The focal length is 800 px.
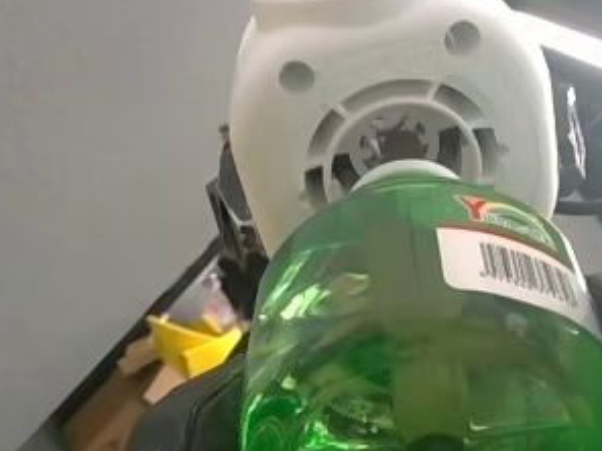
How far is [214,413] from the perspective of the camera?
91 mm

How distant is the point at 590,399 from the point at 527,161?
0.195 ft

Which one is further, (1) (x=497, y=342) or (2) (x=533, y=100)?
(2) (x=533, y=100)

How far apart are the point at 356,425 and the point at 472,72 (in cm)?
6.5

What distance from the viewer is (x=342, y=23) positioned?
12.5cm

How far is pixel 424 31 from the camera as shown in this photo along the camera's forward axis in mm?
124

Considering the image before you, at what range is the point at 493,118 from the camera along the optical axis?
131 mm

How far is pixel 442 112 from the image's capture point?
130mm

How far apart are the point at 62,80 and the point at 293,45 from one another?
1.799 feet

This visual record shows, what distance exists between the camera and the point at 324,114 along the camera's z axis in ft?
0.428

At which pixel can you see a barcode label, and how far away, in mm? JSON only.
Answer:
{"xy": [521, 248], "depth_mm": 91}

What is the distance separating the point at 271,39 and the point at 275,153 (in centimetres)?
1.8

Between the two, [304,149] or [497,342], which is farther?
[304,149]

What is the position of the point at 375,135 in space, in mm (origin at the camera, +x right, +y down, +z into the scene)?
(12, -15, 132)

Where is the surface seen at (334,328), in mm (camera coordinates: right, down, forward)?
(4, 11, 83)

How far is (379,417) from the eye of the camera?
88 millimetres

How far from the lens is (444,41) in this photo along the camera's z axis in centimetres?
12.6
